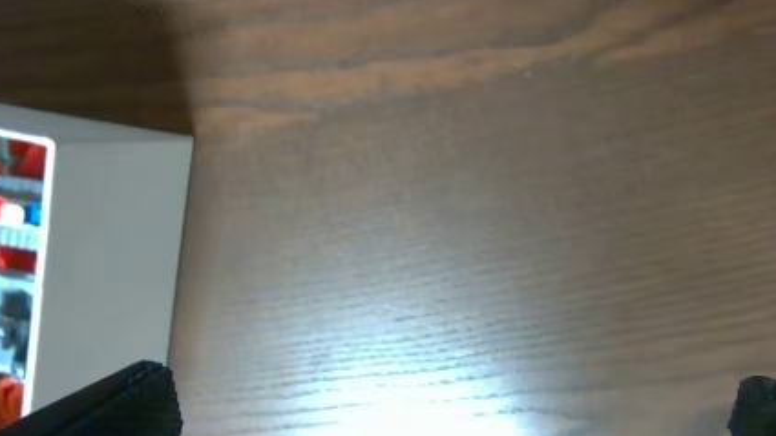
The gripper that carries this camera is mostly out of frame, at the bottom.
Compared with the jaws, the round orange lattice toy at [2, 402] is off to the left.
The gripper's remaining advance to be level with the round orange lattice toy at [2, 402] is 15.8 cm.
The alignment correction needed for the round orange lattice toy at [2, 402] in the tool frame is 23.1 cm left and 14.9 cm down.
